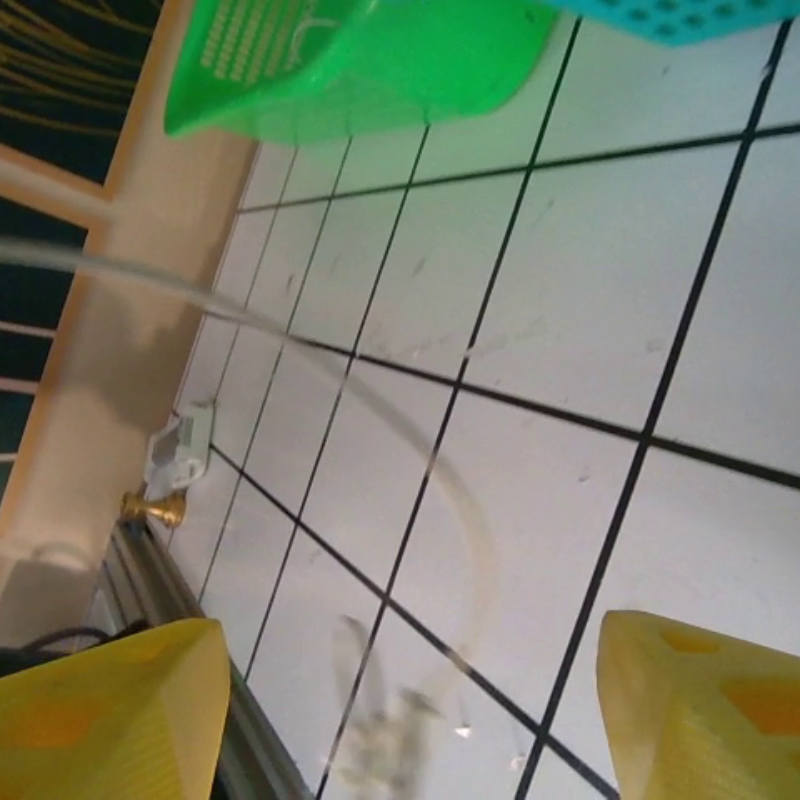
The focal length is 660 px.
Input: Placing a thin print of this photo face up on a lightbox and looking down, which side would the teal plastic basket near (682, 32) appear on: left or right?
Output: Right
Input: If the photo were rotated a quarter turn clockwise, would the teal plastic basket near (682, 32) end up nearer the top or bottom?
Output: Bottom
